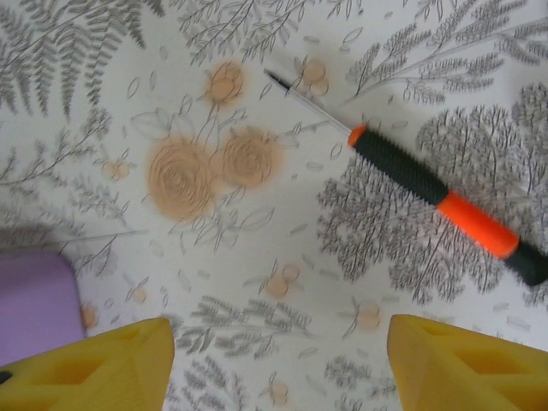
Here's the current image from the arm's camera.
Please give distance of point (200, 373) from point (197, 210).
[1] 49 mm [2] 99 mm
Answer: 2
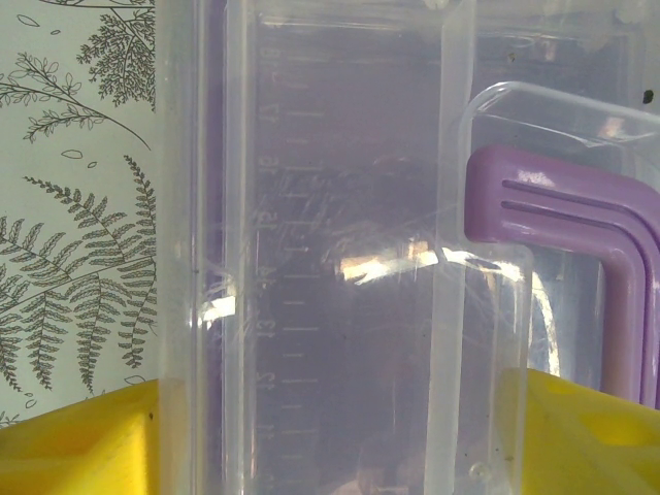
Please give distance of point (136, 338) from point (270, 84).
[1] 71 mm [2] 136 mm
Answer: 2
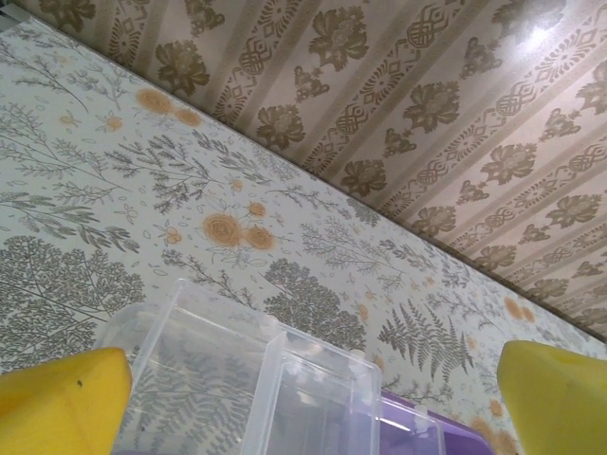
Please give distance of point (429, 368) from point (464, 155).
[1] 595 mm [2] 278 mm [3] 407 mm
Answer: 2
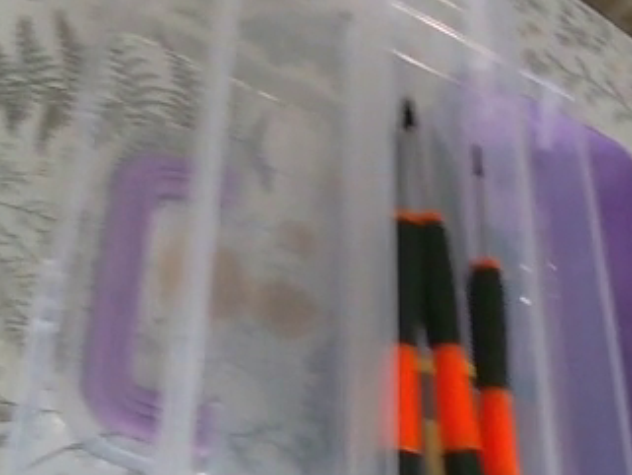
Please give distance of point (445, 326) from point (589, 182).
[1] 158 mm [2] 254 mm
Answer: 1
